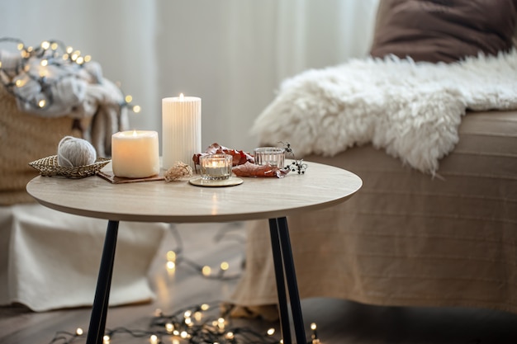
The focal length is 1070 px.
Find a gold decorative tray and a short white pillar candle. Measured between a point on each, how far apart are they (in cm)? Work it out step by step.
Gold decorative tray: at (67, 171), depth ≈ 166.2 cm
Short white pillar candle: at (135, 153), depth ≈ 165.6 cm
Offset across the image ≈ 11.0 cm
Depth offset = 166.2 − 165.6 = 0.6 cm
Straight-line distance = √(offset across the image² + depth offset²) = √(11.0² + 0.6²) = 11.0 cm
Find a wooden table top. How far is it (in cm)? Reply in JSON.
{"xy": [195, 196], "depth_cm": 155.4}
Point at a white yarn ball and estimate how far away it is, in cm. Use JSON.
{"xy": [75, 152], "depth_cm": 166.4}
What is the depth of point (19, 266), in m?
2.18
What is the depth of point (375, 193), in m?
2.03
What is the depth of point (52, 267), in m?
2.24
